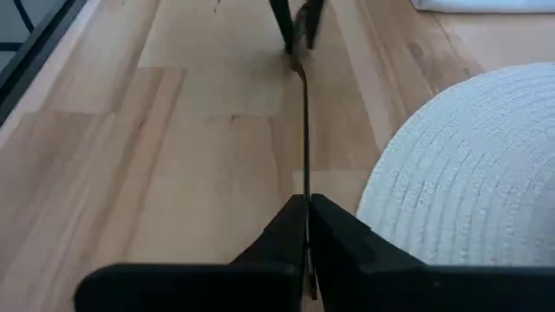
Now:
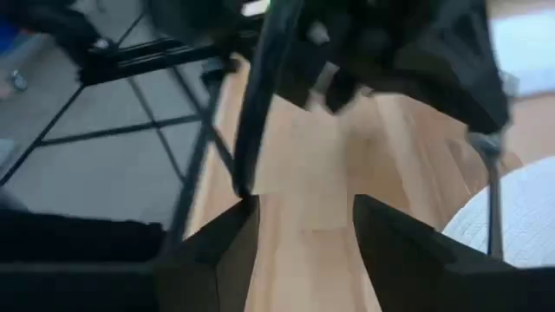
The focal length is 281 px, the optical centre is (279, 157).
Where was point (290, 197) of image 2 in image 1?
[201, 76]
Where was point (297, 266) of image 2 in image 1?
[200, 160]
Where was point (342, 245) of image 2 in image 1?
[269, 138]
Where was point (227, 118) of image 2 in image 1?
out of view
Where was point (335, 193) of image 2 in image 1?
[266, 78]
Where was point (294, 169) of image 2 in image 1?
[212, 46]
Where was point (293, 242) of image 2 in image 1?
[198, 130]
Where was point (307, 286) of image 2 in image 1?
[211, 186]
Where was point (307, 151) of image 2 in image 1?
[233, 28]
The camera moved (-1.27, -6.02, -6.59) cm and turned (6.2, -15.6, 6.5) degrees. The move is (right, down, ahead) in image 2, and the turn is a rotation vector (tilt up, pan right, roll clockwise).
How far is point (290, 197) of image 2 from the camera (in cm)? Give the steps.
In image 1: (201, 76)
Lens distortion: small
Corrected for the turn = (201, 76) rotated by (-6.2, 15.6, -6.5) degrees = (274, 115)
Shift in y = 115 - 197 = -82 px
Pixels from centre = 115 - 157 = -42 px
Depth = (focal length * move down - pixels from centre * move ahead) / shift = (281 * (-6.02) - (-42) * (-6.59)) / (-82) = (-1691.62 - 276.78) / (-82) = -1968.4 / (-82) = 24.0 cm
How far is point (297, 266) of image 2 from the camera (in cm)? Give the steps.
In image 1: (200, 160)
Lens distortion: small
Corrected for the turn = (200, 160) rotated by (-6.2, 15.6, -6.5) degrees = (281, 194)
Shift in y = 194 - 266 = -72 px
Pixels from centre = 194 - 157 = 37 px
Depth = (focal length * move down - pixels from centre * move ahead) / shift = (281 * (-6.02) - 37 * (-6.59)) / (-72) = (-1691.62 - (-243.83)) / (-72) = -1447.79 / (-72) = 20.1 cm
